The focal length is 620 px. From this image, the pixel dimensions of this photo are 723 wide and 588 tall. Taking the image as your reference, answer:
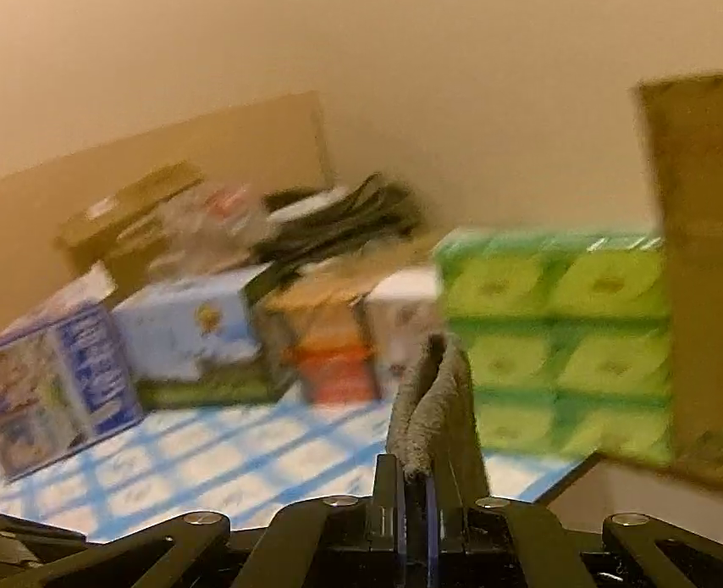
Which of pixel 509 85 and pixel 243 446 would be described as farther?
pixel 509 85

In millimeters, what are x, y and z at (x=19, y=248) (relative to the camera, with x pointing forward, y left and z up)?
(1584, 955, 133)

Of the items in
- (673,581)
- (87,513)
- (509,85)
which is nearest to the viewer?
(673,581)

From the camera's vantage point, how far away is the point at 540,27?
118.7 cm

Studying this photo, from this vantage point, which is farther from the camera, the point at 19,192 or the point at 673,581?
the point at 19,192

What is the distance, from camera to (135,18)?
5.599ft

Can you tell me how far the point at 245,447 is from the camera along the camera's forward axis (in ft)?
2.90

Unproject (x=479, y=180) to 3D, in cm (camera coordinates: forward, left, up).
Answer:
(148.7, -28.0, 27.2)

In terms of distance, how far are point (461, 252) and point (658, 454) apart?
307 mm

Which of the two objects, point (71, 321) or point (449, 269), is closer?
point (449, 269)

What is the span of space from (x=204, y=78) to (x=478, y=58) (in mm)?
899

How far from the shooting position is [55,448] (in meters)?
0.96

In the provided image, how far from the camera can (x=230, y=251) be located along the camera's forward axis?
148.5cm

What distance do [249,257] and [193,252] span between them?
0.444 ft

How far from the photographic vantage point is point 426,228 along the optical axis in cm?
170.8

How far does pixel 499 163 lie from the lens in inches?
55.62

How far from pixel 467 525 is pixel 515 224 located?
139.7 centimetres

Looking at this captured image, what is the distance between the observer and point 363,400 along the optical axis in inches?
36.96

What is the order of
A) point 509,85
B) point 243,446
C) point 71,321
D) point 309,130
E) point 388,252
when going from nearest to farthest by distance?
point 243,446, point 71,321, point 509,85, point 388,252, point 309,130

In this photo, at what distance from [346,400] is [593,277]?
0.46 m

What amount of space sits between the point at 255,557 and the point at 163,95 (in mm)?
1908

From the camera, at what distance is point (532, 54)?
1226mm

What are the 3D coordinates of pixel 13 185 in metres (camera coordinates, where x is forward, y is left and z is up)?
(1.566, 0.975, 0.306)
